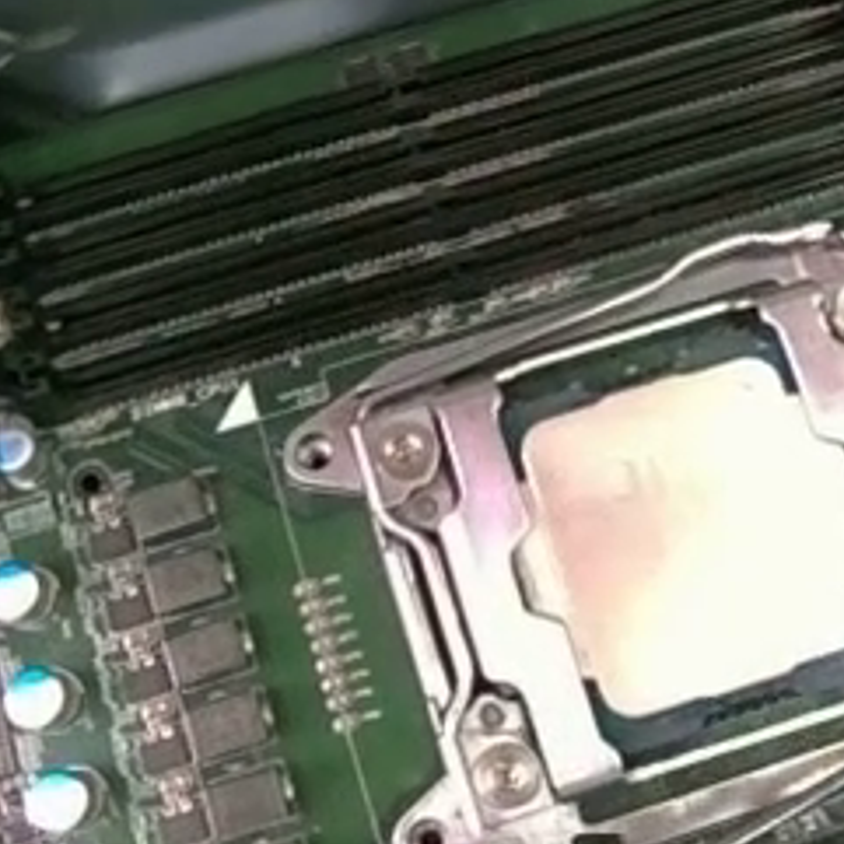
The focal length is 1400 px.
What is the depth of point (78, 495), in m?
0.200
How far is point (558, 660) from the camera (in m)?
0.188
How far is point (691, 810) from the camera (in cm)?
18.7
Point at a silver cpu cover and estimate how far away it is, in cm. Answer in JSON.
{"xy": [737, 516], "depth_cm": 19.2}
